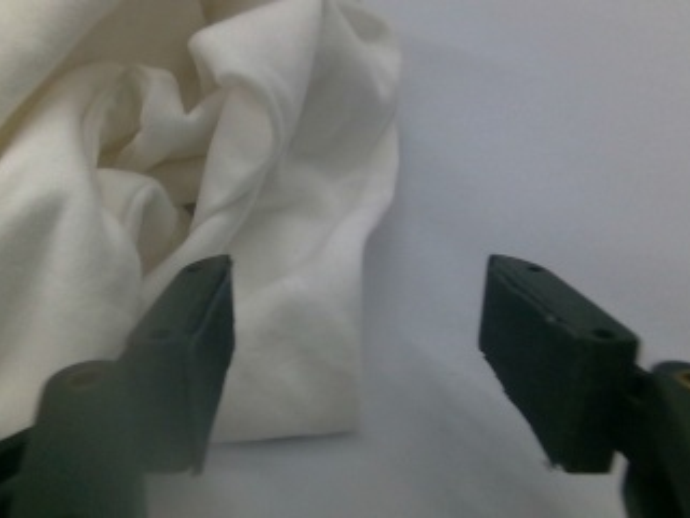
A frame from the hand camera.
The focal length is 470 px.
The point at (440,39) — depth? A rough figure will do. Answer in a sentence.

Its depth is about 230 mm.

need distance the point at (240,145) to the point at (440,39)
A rough figure will do. Answer in a sentence.

That's roughly 148 mm.

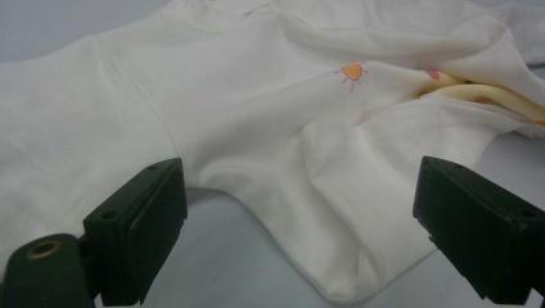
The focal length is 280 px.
The point at (500,194) — depth? A rough figure will do. Answer in a sentence.

Its depth is about 71 mm.

need distance the point at (364,90) to the point at (224,125)
A rough figure will do. Answer in a sentence.

That's roughly 96 mm.

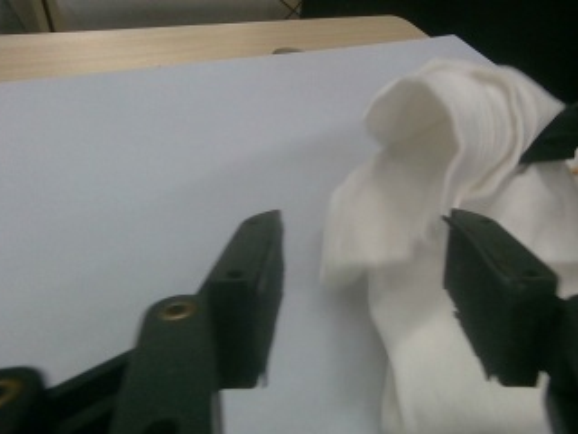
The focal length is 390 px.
The point at (522,35) — depth? A rough figure will do. Answer in a sentence.

Its depth is about 551 mm.

need distance the point at (324,346) to the point at (96,221)
A rough figure will do. Answer in a sentence.

That's roughly 141 mm.

